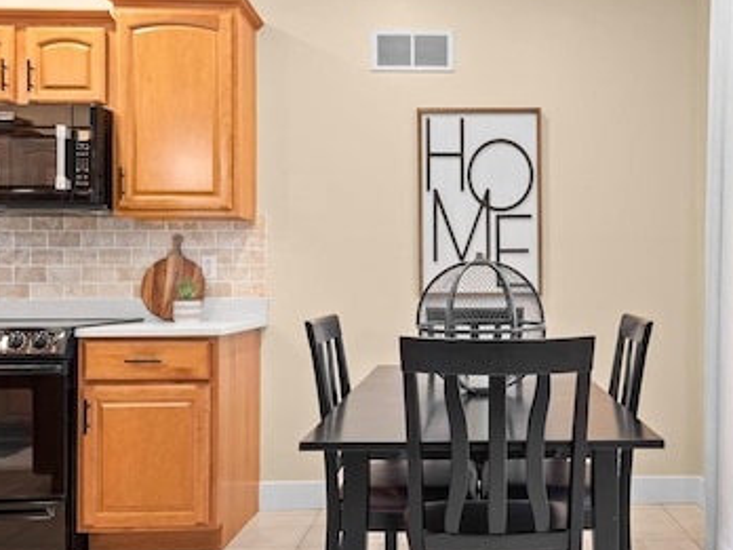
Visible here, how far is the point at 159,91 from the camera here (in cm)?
373

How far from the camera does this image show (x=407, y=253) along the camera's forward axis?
3.96m

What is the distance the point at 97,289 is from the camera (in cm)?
408

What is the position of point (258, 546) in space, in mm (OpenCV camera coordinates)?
(-455, 1170, 3463)

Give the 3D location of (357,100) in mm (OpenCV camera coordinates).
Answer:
(-37, -874, 3992)

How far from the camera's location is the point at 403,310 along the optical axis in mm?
3952

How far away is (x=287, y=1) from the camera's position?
13.2 ft

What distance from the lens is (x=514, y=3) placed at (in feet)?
12.8

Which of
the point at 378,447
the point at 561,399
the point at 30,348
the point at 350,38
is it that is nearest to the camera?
the point at 378,447

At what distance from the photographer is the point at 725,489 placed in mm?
2774

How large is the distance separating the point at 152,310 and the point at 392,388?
72.8 inches

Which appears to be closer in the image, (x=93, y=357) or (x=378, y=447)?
(x=378, y=447)

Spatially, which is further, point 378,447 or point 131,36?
point 131,36

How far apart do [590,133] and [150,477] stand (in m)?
2.58

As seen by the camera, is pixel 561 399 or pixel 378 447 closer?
pixel 378 447

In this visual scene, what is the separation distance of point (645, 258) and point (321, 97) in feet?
5.97

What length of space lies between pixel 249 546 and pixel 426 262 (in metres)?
1.54

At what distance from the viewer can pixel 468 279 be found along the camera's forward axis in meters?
3.92

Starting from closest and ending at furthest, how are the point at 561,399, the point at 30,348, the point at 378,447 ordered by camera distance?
the point at 378,447 < the point at 561,399 < the point at 30,348

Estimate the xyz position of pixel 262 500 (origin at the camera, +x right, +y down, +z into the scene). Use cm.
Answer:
(-50, 112, 400)

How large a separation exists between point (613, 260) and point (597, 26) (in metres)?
1.18

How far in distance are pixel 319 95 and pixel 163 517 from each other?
6.85 feet

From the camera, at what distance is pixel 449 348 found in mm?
1636
